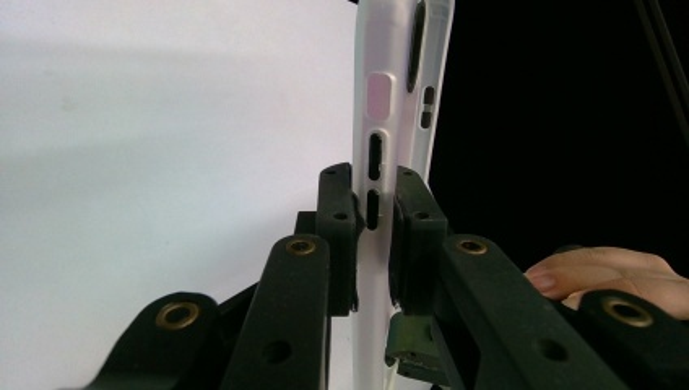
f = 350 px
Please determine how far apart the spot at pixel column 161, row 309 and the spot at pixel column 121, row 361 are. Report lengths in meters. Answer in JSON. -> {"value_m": 0.011}
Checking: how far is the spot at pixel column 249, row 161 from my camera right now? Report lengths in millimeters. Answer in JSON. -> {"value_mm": 292}
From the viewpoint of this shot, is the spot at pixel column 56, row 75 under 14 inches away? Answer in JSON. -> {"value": true}
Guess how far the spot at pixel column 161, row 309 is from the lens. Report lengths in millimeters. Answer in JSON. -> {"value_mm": 61}
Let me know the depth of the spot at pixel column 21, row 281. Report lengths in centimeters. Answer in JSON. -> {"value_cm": 16.7}
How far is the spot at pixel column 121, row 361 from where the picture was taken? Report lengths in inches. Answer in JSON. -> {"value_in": 2.0}
